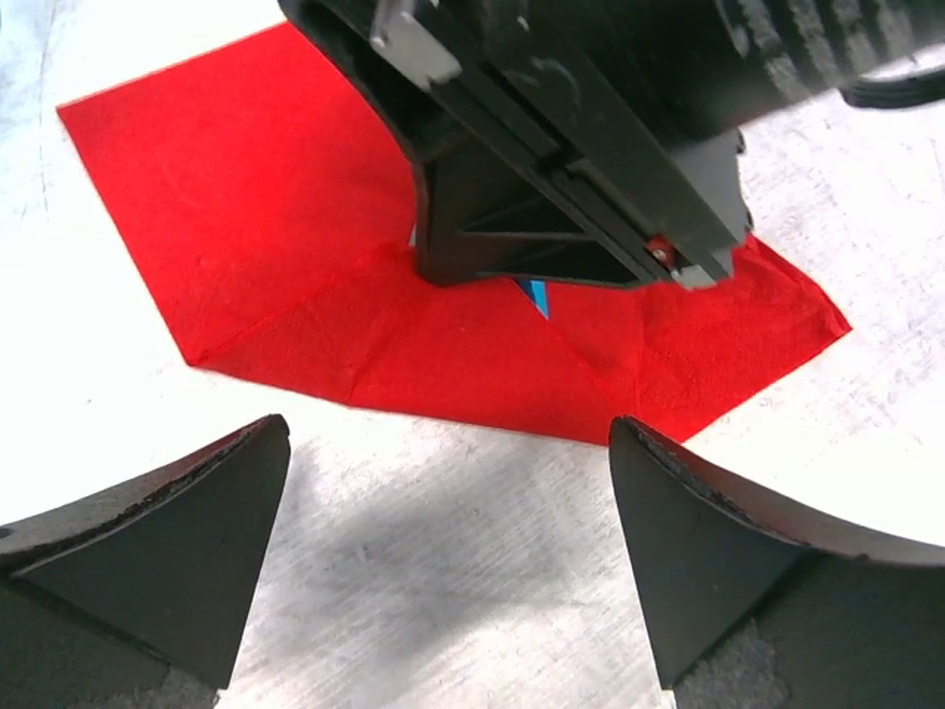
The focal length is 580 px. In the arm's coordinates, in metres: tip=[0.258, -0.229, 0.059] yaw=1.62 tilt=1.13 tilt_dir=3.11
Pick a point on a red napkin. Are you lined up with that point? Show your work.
Red napkin: at (254, 185)
Spot straight below the gripper: (431, 444)
Offset right in the picture ≈ -0.064 m
Offset up in the picture ≈ 0.086 m
Picture right, in the arm's axes = (cos(yaw), sin(yaw)) = (cos(1.62), sin(1.62)) = (-0.049, 0.999)
Picture up, in the arm's axes = (-sin(yaw), cos(yaw)) = (-0.999, -0.049)
Move = offset right × picture right + offset up × picture up = -0.064 × (-0.049, 0.999) + 0.086 × (-0.999, -0.049) = (-0.083, -0.068) m
New position = tip + move = (0.258, -0.229) + (-0.083, -0.068) = (0.175, -0.297) m
Length of the move = √((-0.083)² + (-0.068)²) = 0.107 m
Lined up (within 0.02 m)? 0.107 ≥ 0.02, so no
